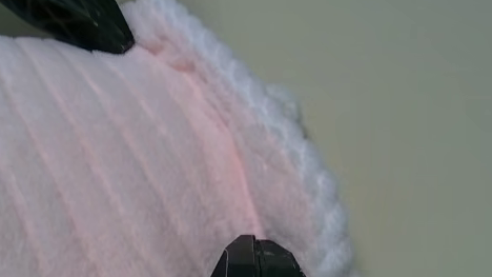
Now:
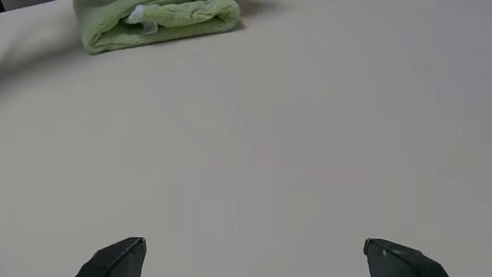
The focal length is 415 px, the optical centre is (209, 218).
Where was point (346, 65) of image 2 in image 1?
out of view
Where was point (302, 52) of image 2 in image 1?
out of view
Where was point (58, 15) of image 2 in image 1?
out of view
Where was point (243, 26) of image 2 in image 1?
out of view
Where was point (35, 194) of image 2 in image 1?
out of view
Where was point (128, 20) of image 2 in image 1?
out of view
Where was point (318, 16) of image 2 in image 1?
out of view
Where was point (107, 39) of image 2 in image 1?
out of view
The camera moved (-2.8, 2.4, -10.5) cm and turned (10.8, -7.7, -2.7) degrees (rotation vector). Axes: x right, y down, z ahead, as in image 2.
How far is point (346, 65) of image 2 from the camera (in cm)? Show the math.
Same point in image 1: out of view, so can't triangulate
Estimated depth ≈ 40.5 cm
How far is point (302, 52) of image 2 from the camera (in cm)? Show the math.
Same point in image 1: out of view, so can't triangulate
Estimated depth ≈ 43.5 cm
